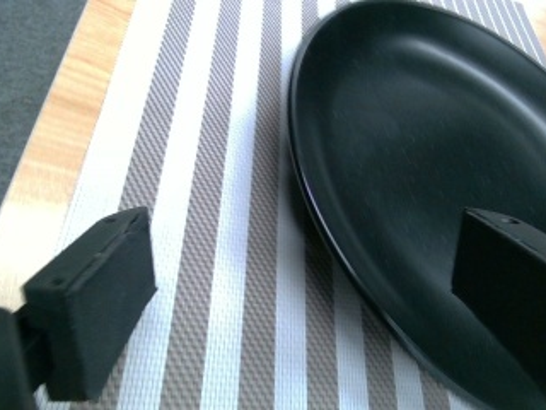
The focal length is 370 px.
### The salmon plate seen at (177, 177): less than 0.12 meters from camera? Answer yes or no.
I don't see any salmon plate in this image.

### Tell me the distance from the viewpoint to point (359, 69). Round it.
Approx. 0.18 meters

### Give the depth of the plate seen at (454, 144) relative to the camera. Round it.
Approx. 0.19 meters

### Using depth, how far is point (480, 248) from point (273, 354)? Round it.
Approx. 0.07 meters

